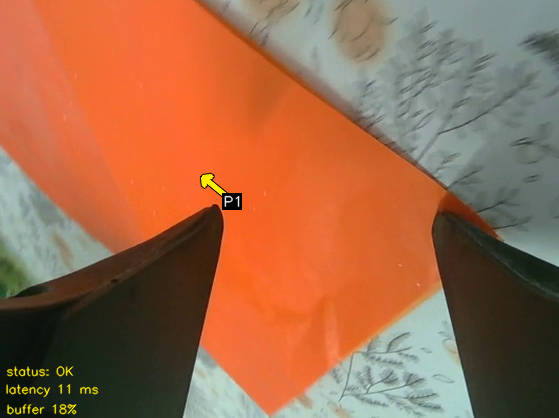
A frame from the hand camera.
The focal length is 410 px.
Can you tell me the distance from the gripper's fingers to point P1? approximately 10.3 centimeters
